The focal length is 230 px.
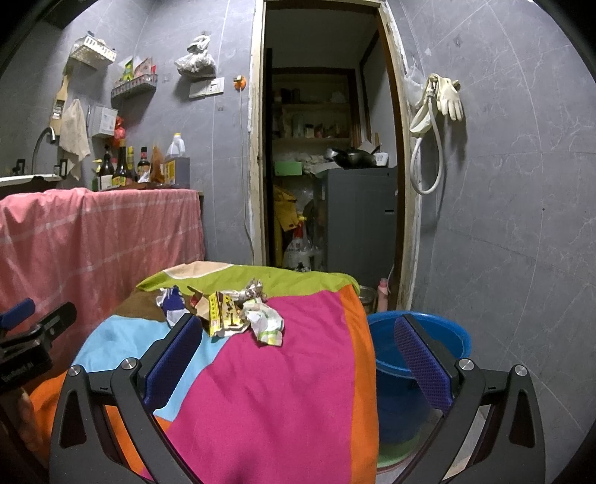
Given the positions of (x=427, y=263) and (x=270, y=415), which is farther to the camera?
(x=427, y=263)

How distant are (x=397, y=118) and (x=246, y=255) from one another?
0.985 m

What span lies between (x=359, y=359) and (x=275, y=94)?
2401mm

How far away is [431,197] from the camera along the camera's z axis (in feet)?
2.965

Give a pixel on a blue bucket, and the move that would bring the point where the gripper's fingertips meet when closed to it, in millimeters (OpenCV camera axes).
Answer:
[400,400], offset (190, 241, 187)

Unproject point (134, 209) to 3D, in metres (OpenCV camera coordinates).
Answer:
(-0.389, -0.095, 0.449)

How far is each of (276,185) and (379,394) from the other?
70.77 inches

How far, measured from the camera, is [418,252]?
0.970m

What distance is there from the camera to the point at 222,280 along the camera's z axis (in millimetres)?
526

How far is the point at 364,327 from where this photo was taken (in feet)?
1.038

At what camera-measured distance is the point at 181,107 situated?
812mm

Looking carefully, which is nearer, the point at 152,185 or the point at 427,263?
the point at 152,185

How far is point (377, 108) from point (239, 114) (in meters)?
1.294

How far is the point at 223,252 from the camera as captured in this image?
3.169 ft

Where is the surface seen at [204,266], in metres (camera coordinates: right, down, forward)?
(-0.240, 0.048, 0.568)

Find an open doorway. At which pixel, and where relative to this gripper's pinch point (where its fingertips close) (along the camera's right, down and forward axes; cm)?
(327, 149), offset (30.5, -99.8, 193.7)

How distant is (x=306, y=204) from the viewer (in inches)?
77.51

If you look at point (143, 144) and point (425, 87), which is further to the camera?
point (143, 144)

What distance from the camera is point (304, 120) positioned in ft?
6.552
